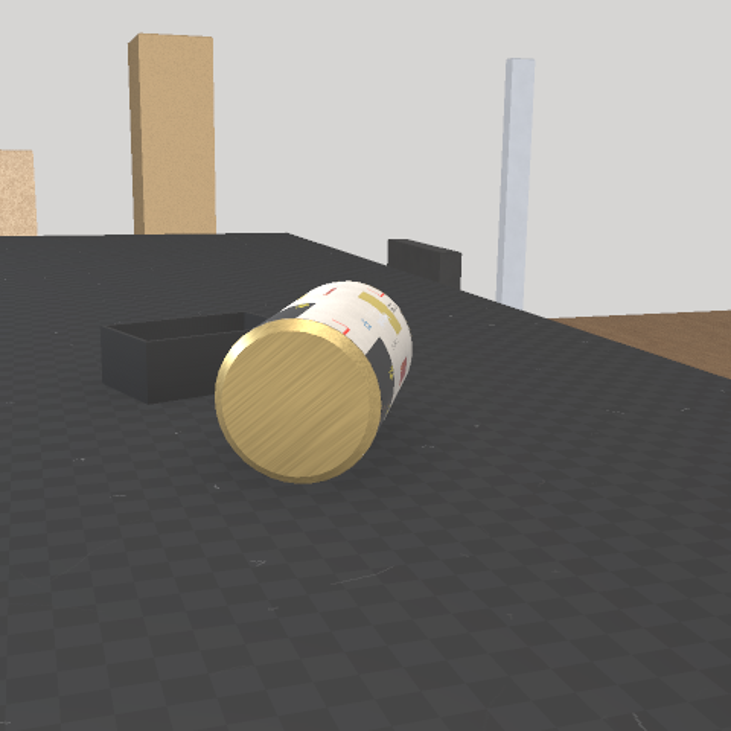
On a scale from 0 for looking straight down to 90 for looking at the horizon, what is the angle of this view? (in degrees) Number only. 78
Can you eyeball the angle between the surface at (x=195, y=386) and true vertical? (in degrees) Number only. 0
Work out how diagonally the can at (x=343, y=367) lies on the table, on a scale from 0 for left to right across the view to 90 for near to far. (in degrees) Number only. 81
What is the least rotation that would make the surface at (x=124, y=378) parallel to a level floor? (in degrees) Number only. 90
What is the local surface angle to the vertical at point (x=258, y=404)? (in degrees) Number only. 0
